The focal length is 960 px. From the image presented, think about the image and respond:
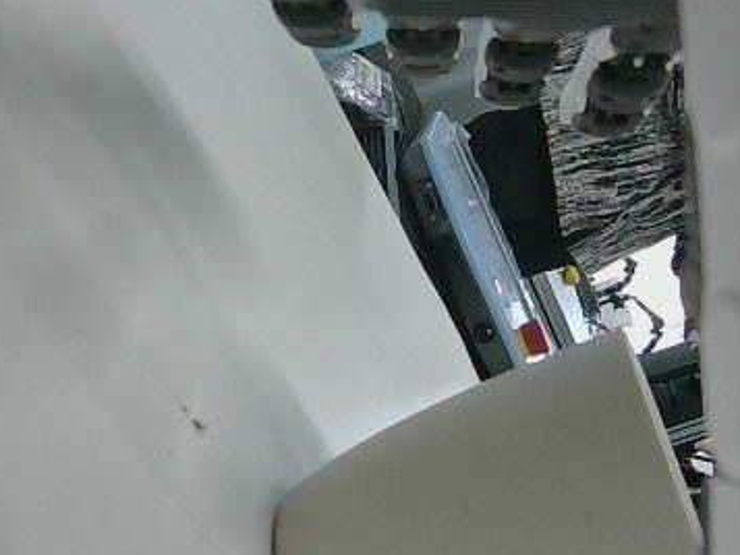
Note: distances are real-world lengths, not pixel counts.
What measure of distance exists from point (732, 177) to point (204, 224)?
9.16 inches

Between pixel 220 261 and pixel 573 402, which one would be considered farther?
pixel 220 261

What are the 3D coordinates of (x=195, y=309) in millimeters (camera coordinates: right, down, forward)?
(-48, 9, 270)

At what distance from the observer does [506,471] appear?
22.6cm

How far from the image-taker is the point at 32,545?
17.4 centimetres

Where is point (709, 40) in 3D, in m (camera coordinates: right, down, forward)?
(0.028, -0.020, 0.077)

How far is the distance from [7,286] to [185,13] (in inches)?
7.22

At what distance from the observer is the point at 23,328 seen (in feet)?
0.637

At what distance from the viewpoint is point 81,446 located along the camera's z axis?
199 mm

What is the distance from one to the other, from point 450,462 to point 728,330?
0.158 meters

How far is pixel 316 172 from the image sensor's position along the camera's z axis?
43.8cm

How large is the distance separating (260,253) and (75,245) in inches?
4.52

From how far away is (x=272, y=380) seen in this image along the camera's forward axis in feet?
0.996

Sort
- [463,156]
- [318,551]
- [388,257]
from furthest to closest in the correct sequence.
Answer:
[463,156], [388,257], [318,551]

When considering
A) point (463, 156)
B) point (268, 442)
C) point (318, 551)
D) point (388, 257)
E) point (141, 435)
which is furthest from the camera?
point (463, 156)

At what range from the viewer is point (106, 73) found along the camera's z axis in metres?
0.270

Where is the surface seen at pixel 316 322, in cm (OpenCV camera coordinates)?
(-2.0, 1.7, 36.3)

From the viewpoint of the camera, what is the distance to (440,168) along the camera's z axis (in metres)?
0.717

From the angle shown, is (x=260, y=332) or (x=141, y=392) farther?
(x=260, y=332)

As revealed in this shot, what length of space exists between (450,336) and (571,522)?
1.244ft

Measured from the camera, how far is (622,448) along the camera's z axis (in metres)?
0.217

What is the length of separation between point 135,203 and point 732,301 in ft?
0.660

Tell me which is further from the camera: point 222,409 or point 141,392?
point 222,409
